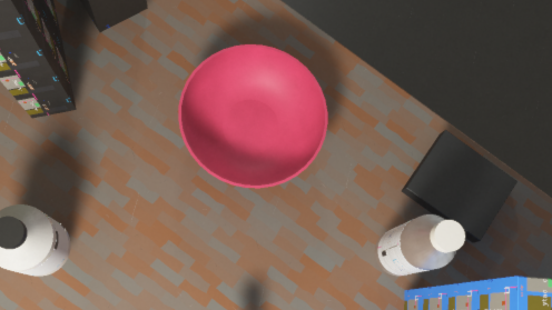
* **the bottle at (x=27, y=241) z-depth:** 65.3 centimeters
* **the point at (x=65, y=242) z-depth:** 73.9 centimeters
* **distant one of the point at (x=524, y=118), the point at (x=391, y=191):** The point at (x=524, y=118)
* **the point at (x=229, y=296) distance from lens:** 77.8 centimeters
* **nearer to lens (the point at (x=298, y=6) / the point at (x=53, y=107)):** The point at (x=53, y=107)
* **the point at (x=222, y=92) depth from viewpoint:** 82.3 centimeters
